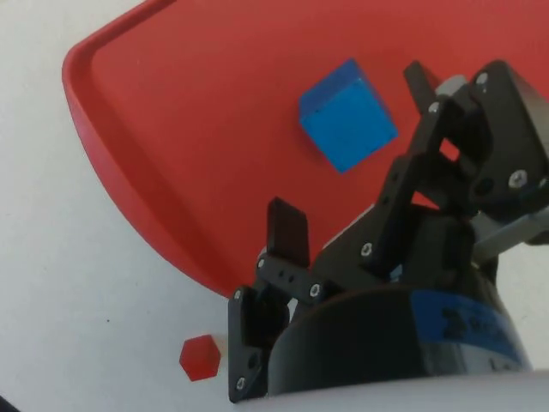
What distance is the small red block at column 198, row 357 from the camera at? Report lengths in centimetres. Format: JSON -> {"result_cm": 50.9}
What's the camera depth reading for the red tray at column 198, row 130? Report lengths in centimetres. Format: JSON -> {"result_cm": 40.8}
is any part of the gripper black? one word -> Yes
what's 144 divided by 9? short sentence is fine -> 144 divided by 9 is 16.
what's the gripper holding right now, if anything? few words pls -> Nothing, the fingers are open
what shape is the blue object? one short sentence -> The blue object is shaped like a cube.
